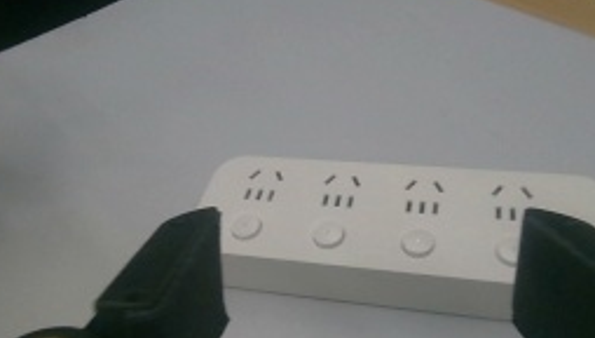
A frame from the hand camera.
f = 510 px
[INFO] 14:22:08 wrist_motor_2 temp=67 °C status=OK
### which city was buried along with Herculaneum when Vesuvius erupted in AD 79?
Pompeii was buried in that eruption.

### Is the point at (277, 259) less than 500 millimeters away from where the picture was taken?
yes

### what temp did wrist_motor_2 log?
It logged 67 °C.

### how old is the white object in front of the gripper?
I can't tell its age from the photo.

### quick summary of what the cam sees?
A white power strip with a row of sockets and buttons lies on a pale grey surface, with two dark gripper fingers in front of it.

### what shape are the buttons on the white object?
They're round.

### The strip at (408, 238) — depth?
232 millimeters

